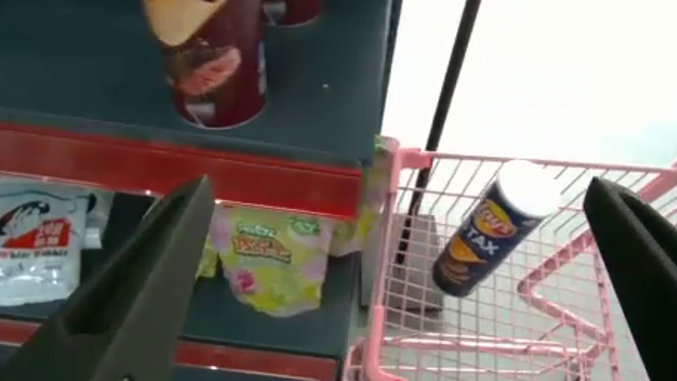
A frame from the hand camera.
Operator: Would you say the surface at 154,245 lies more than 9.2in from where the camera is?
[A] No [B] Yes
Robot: [A] No
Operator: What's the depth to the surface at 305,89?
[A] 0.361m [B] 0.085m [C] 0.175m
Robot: [A] 0.361m
